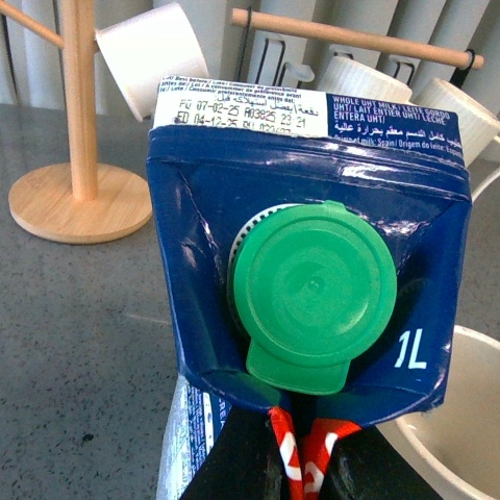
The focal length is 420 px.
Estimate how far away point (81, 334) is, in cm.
27.7
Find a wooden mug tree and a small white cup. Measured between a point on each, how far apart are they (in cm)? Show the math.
Wooden mug tree: at (82, 200), depth ≈ 37.9 cm
Small white cup: at (153, 46), depth ≈ 30.2 cm
Gap across the image ≈ 13.0 cm
Depth gap = 37.9 - 30.2 = 7.7 cm
Straight-line distance = √(gap across the image² + depth gap²) = √(13.0² + 7.7²) = 15.1 cm
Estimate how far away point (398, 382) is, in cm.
7.7
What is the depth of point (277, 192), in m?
0.087
